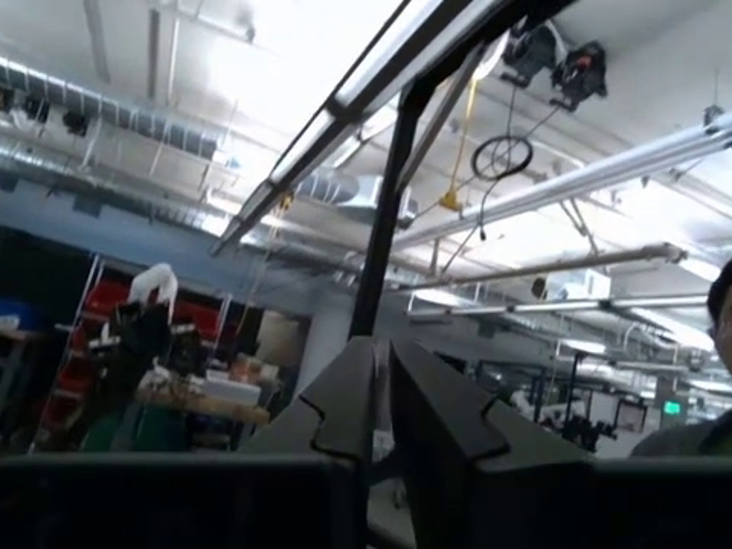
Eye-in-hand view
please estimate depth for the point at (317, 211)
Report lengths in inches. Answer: 180.6 inches
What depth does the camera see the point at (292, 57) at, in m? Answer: 2.873 meters
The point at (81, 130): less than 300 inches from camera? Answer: yes
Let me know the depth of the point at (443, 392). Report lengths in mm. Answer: 77 millimeters
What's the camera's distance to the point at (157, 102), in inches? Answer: 142.6 inches
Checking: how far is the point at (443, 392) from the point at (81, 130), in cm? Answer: 463.7 centimeters
